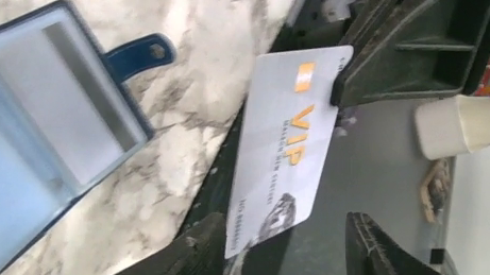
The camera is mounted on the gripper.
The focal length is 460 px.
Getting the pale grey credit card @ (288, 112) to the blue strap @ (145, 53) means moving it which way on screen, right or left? left
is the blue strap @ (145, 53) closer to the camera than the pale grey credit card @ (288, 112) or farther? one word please farther
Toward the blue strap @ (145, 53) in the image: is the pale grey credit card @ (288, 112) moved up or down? up
